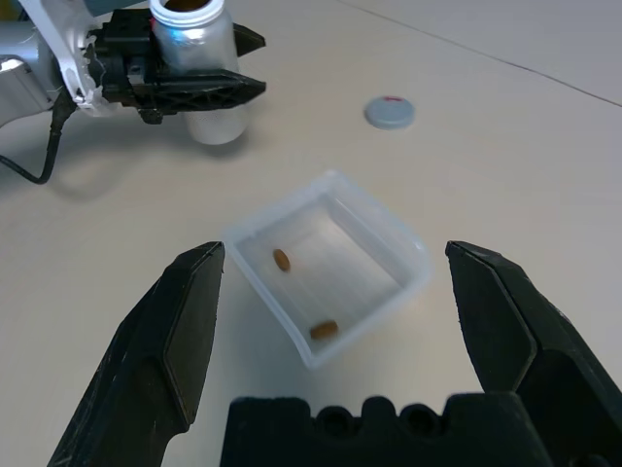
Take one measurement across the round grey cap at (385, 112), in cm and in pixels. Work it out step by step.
Physical size ≈ 5.1 cm
Edge pixels: (363, 112), (414, 112)
Size in pixels = 414 - 363 = 51 px
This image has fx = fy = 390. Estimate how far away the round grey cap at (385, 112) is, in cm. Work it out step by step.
Distance = focal length * physical size / size in pixels = 390 * 5.1 / 51 = 39.0 cm
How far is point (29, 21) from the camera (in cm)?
27.1
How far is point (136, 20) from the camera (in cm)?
27.9
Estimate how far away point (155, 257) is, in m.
0.30
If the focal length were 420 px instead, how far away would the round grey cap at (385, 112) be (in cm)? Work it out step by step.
Distance = focal length * physical size / size in pixels = 420 * 5.1 / 51 = 42.0 cm
